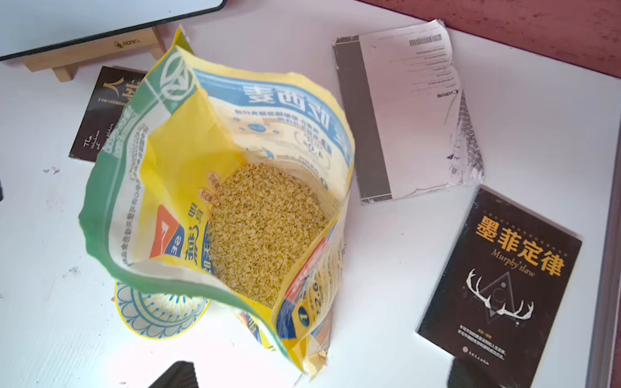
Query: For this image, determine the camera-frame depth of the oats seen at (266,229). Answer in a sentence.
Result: The z-distance from the camera to the oats seen at (266,229) is 13.3 inches.
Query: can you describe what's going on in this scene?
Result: an open yellow, green and white bag of oat-like flakes stands on a white table, with a round patterned piece partly hidden beneath it. there's a dark book with antlers on its cover to the right, a worn white and grey booklet behind it, and another dark book partly hidden on the left. a wooden stand holds up a flat panel at the top left.
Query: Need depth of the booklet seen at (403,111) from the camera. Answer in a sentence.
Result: Seen from the camera, the booklet seen at (403,111) lies at a depth of 18.2 inches.
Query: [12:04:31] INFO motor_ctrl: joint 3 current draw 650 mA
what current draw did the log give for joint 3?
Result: 650 mA
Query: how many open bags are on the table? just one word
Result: one
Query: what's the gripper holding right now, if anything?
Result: nothing
